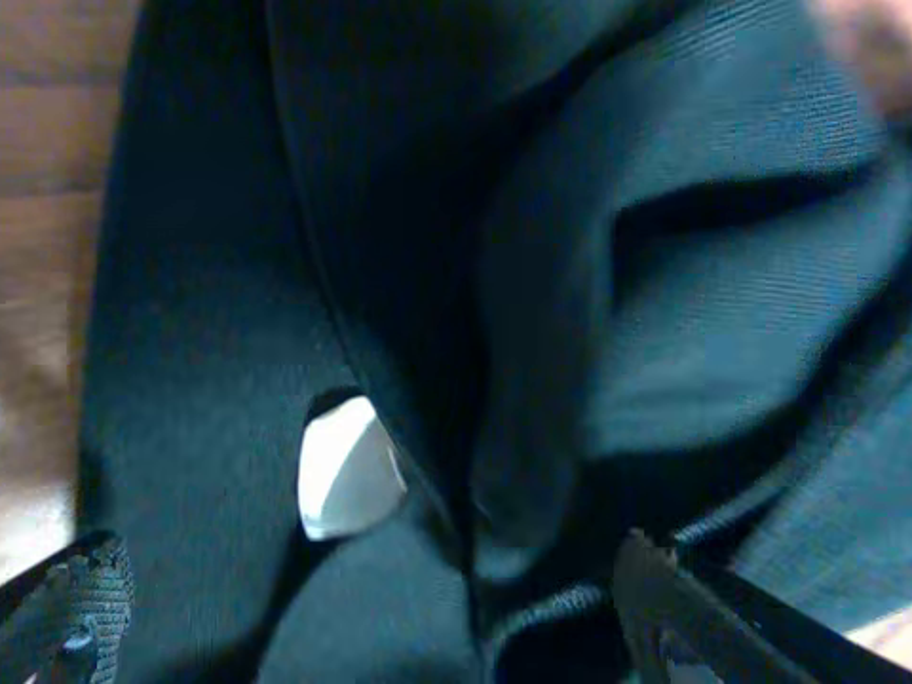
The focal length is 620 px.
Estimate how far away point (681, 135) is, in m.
0.093
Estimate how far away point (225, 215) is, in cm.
9.9
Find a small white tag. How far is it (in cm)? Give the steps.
Location: (348, 468)
Opposite edges: (299, 476), (400, 457)
Size in pixels = sqrt((400 - 299)^2 + (476 - 457)^2) = 103 px
True size: about 1.9 cm
Depth = focal length * true size / size in pixels = 620 * 1.9 / 103 = 11.4 cm
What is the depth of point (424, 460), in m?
0.114
